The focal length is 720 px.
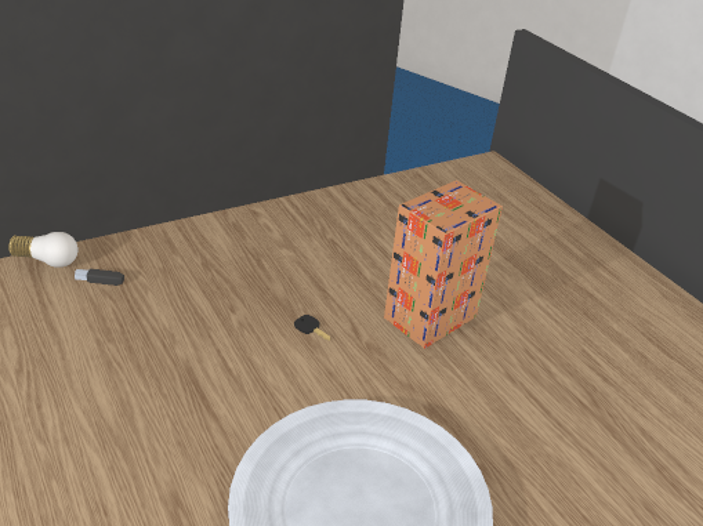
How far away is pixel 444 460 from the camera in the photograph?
2.257ft

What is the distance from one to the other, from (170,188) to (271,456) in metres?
0.819

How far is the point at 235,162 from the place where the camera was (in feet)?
4.658

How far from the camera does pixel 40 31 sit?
1118 millimetres

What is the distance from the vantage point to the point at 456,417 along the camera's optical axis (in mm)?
749

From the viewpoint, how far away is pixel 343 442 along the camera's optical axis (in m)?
0.705

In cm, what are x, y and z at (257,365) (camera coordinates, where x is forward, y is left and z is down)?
(79.0, 10.2, 11.2)

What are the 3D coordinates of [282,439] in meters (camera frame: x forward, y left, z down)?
(0.693, 0.066, 0.170)

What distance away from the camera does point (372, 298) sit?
0.894 meters

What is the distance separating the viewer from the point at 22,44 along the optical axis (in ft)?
3.662

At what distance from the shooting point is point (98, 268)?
0.903 meters

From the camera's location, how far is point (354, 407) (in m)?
0.728

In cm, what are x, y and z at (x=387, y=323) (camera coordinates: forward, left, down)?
(85.9, -4.3, 7.3)

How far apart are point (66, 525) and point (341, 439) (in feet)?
0.831

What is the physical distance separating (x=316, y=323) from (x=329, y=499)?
9.41 inches

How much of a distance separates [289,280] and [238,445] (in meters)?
0.262
